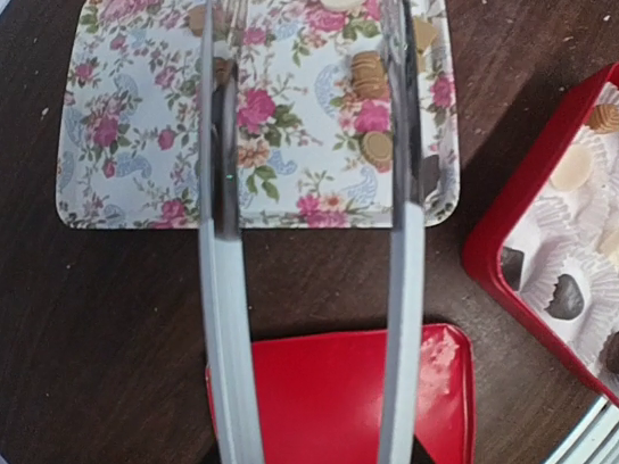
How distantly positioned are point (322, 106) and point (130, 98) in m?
0.150

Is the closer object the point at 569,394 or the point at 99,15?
the point at 569,394

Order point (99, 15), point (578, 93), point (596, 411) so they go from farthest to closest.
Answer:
point (99, 15) > point (596, 411) > point (578, 93)

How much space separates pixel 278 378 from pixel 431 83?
0.762 ft

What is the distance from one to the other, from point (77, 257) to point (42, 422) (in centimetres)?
18.0

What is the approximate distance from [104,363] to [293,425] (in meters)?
0.161

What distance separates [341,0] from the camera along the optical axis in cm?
23.5

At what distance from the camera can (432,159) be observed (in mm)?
233

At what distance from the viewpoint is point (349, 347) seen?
0.251 m

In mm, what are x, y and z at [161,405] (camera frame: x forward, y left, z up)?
(267, 118, -136)

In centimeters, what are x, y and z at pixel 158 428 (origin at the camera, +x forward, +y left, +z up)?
(26.7, 12.3, -15.8)

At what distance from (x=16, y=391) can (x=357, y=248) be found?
14.17 inches

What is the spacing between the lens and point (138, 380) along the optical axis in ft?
0.881

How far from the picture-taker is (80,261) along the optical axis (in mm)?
274

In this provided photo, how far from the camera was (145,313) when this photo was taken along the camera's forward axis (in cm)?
26.7

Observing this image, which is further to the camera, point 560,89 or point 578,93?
point 560,89

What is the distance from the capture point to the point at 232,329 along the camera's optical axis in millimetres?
62

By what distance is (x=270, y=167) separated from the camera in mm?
254

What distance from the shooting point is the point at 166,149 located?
26.1cm

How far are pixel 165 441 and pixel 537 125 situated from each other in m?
0.380

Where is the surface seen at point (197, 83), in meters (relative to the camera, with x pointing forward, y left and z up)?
(0.259, 0.082, 0.109)

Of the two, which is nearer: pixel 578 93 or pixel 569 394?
pixel 578 93

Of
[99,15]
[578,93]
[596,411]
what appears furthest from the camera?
[99,15]
